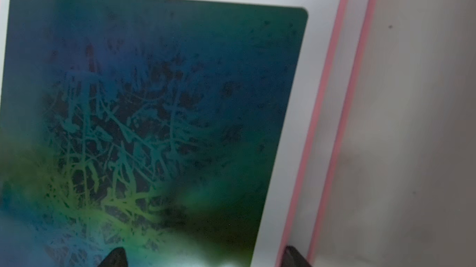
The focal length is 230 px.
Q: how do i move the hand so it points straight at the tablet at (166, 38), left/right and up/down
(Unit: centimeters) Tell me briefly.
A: About 1.8 cm left and 7.6 cm up.
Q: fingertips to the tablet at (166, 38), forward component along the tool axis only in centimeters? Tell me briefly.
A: Roughly 4.7 cm ahead of the tips.
